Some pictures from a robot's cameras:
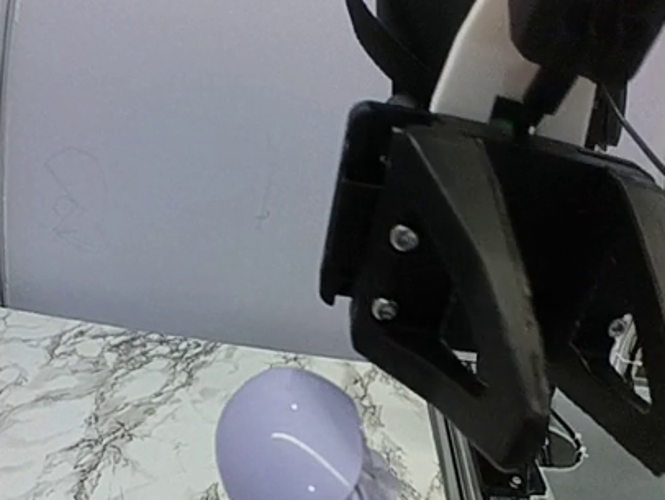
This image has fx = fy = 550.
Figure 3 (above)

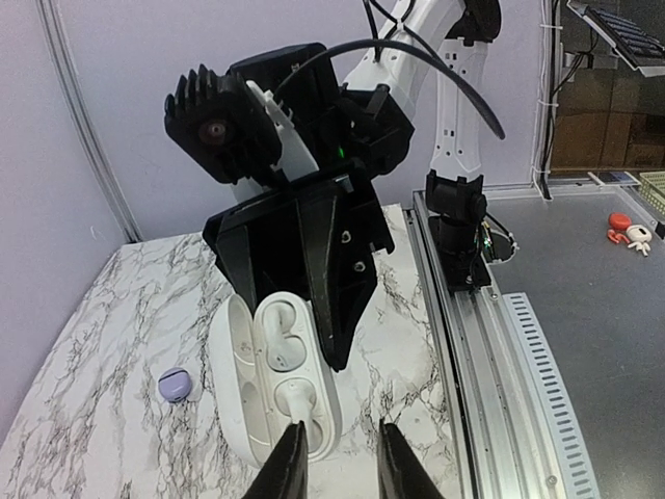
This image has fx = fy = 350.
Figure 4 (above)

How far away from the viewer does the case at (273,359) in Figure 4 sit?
12.4cm
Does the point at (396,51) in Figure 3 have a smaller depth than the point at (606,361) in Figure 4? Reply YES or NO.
YES
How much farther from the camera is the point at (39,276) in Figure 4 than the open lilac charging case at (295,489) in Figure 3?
45.5cm
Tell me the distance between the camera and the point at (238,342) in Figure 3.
80.7cm
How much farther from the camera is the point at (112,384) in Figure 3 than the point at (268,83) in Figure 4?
38.9cm
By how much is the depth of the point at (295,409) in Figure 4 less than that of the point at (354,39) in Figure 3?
58.1cm
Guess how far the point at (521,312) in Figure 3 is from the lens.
10.0cm
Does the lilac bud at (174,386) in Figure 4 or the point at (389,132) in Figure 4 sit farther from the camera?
the lilac bud at (174,386) in Figure 4
